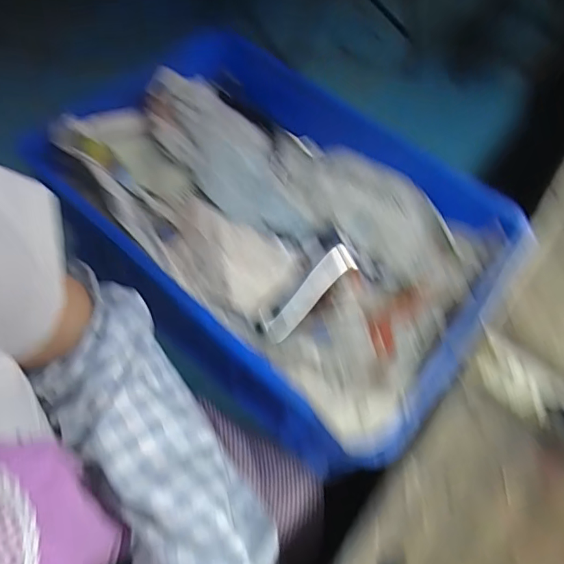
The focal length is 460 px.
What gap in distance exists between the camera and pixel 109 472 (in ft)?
0.989

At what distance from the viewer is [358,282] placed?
0.562m

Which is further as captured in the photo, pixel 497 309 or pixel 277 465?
pixel 277 465

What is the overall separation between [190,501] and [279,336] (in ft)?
0.769

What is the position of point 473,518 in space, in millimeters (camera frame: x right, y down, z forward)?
(168, 207, 405)

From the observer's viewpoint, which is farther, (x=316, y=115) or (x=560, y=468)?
(x=316, y=115)

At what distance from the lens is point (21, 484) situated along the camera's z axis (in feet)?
0.711

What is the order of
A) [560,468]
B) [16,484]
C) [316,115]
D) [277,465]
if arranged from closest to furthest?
[16,484] → [560,468] → [277,465] → [316,115]

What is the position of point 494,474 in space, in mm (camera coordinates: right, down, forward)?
(196, 177, 427)

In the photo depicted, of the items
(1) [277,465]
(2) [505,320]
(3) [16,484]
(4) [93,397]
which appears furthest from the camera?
(1) [277,465]

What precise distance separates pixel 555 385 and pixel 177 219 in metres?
0.449

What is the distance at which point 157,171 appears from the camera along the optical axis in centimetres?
59.3

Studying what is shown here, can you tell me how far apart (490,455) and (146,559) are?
1.034 feet

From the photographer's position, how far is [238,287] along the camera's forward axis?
52.2cm

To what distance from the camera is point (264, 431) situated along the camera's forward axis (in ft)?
1.936

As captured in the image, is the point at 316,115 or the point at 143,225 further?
the point at 316,115

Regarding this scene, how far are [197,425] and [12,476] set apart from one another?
0.148m

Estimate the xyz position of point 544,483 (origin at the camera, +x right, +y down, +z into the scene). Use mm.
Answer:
(241, 186, 425)

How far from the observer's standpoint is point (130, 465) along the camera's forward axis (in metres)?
0.306

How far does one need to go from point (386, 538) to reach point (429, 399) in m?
0.125

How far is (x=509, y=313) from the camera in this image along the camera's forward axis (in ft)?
1.667

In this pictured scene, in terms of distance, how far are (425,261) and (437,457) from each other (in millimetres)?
233

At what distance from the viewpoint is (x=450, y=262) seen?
0.556 meters
